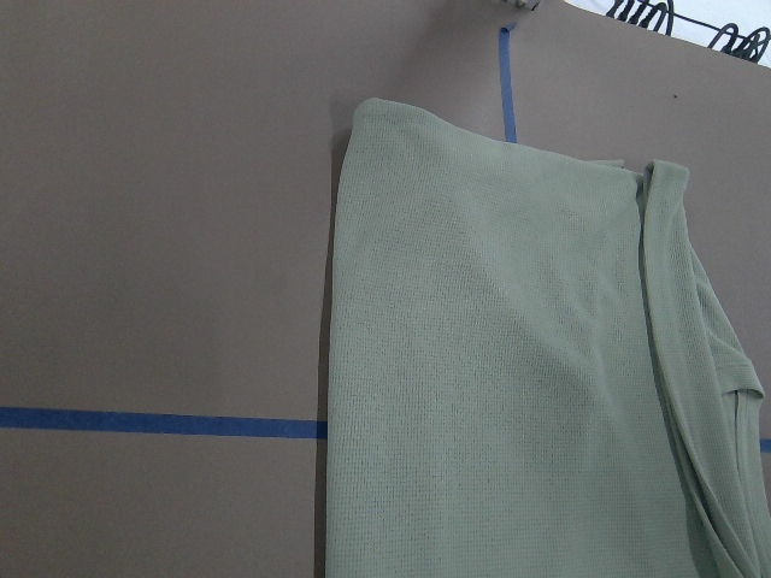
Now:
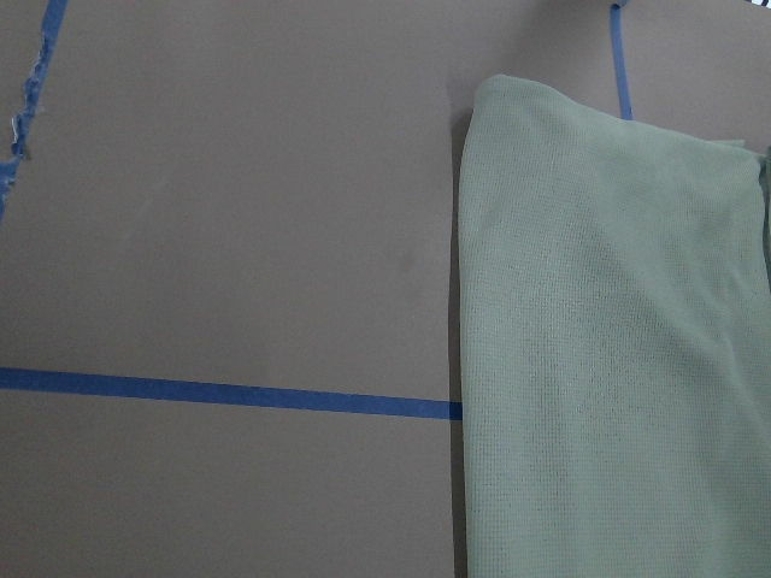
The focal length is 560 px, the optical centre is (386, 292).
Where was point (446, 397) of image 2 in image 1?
[313, 417]
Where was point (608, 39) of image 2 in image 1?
[494, 62]
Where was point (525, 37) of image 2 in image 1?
[410, 60]
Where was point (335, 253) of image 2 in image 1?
[202, 276]
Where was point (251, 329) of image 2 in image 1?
[109, 354]
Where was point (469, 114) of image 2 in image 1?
[349, 136]
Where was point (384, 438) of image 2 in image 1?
[245, 461]
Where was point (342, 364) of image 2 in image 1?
[204, 387]
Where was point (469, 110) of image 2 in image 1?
[349, 131]
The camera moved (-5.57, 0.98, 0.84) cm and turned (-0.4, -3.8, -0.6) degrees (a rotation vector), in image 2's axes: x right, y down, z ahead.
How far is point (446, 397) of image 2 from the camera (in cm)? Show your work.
In image 1: (313, 417)
Lens distortion: small
With the camera's turn undone = (313, 417) rotated by (0.4, 3.8, 0.6) degrees = (349, 412)
Shift in x = 349 − 446 = -97 px
Pixels from centre = 349 − 386 = -37 px
Depth = (focal length × move right − pixels from centre × move ahead) ÷ shift = (560 × (-5.57) − (-37) × 0.84) ÷ (-97) = (-3119.2 − (-31.08)) ÷ (-97) = -3088.12 ÷ (-97) = 31.8 cm
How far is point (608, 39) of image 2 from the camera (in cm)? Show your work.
In image 1: (494, 62)
Lens distortion: small
With the camera's turn undone = (494, 62) rotated by (0.4, 3.8, 0.6) degrees = (536, 55)
Shift in x = 536 − 608 = -72 px
Pixels from centre = 536 − 386 = 150 px
Depth = (focal length × move right − pixels from centre × move ahead) ÷ shift = (560 × (-5.57) − 150 × 0.84) ÷ (-72) = (-3119.2 − 126) ÷ (-72) = -3245.2 ÷ (-72) = 45.1 cm
